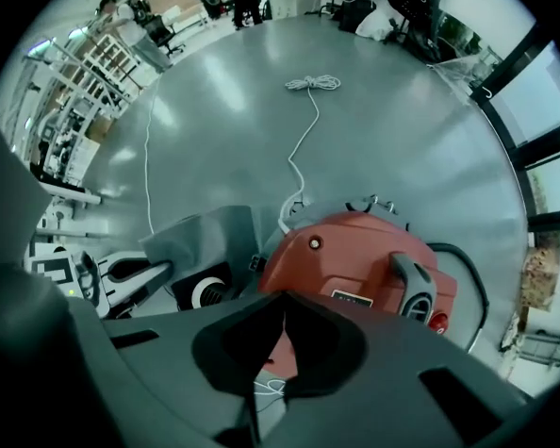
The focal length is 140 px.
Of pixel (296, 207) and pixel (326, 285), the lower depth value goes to pixel (326, 285).
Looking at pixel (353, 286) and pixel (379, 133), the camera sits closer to pixel (353, 286).
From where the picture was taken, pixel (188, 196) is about 641 millimetres away.
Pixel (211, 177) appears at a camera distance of 626 millimetres.
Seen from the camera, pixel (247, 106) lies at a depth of 636 millimetres.
